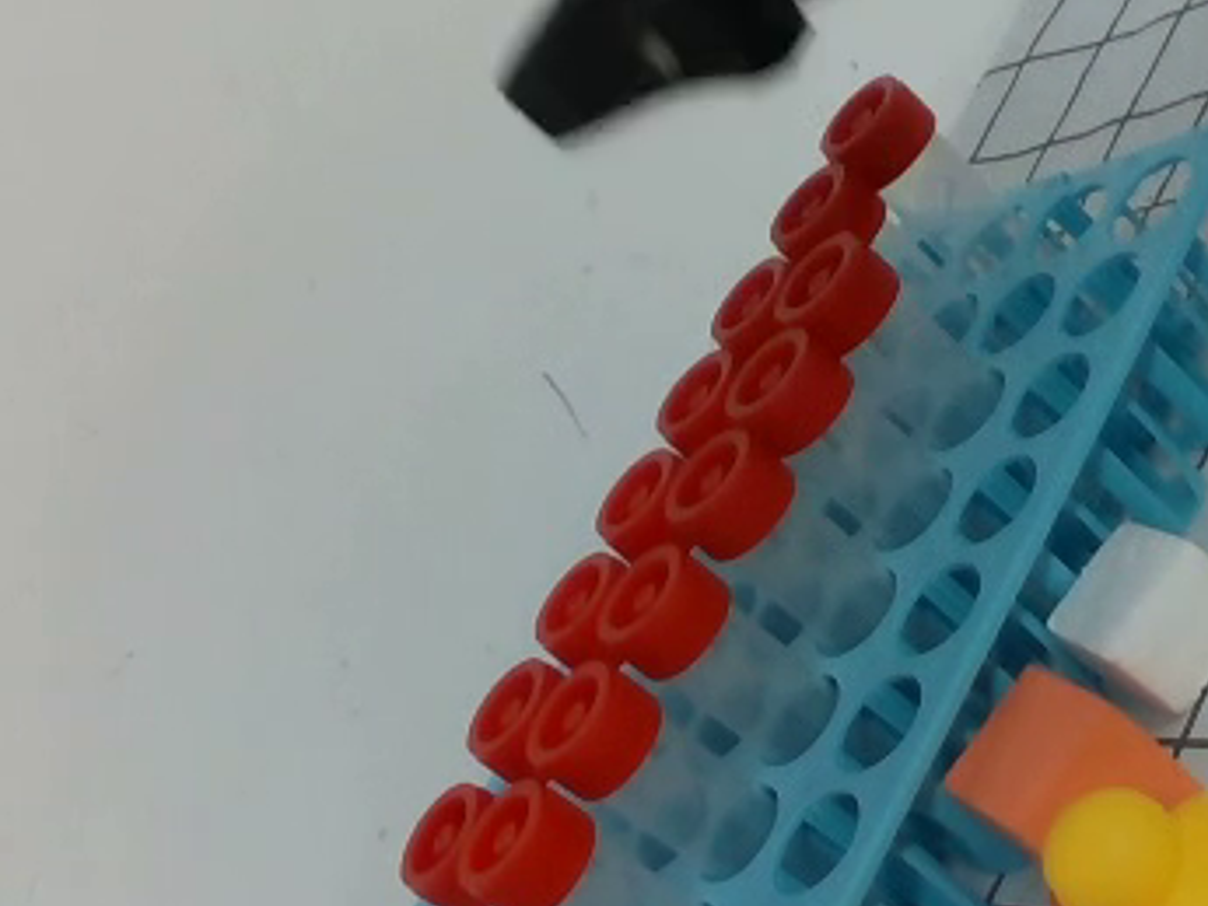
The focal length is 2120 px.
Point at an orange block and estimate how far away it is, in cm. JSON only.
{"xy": [1055, 746], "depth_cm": 45.7}
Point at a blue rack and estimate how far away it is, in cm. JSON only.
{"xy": [1087, 285], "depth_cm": 54.6}
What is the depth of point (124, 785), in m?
0.616
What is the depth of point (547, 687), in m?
0.499
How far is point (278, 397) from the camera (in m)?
0.647
